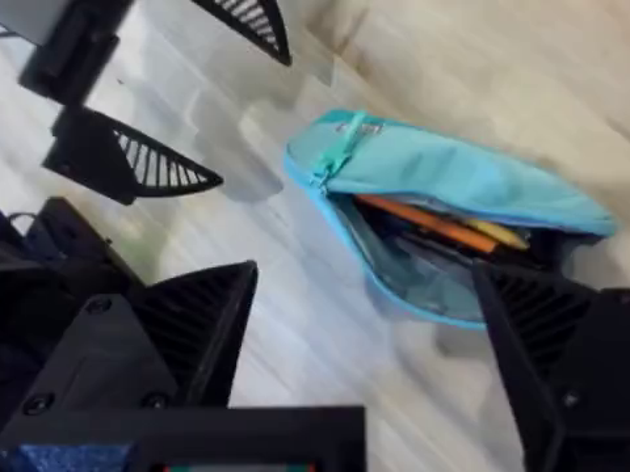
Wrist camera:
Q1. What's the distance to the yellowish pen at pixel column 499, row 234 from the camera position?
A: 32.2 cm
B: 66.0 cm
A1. A: 32.2 cm

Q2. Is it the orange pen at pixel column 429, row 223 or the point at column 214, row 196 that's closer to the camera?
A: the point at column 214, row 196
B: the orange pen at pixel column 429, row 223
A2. B: the orange pen at pixel column 429, row 223

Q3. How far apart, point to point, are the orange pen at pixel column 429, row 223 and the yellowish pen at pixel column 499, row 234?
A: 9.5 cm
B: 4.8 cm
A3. B: 4.8 cm

